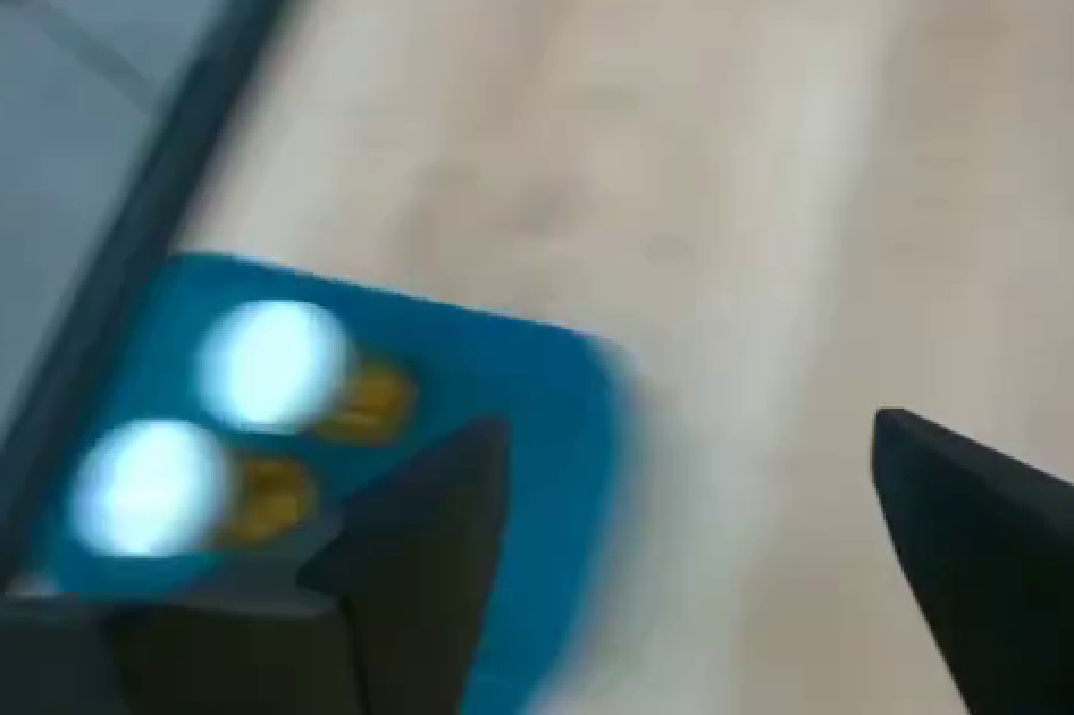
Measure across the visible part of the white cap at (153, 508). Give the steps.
Physical span ≈ 4.5 cm
Edge pixels: (153, 421), (153, 557)
Span in pixels = 557 − 421 = 136 px
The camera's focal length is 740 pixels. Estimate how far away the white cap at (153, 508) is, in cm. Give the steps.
Depth = focal length × physical span / span in pixels = 740 × 4.5 / 136 = 24.5 cm
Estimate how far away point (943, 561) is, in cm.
8.7
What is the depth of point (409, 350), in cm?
28.2
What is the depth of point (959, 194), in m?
0.281
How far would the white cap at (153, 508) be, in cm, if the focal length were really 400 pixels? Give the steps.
Depth = focal length × physical span / span in pixels = 400 × 4.5 / 136 = 13.2 cm
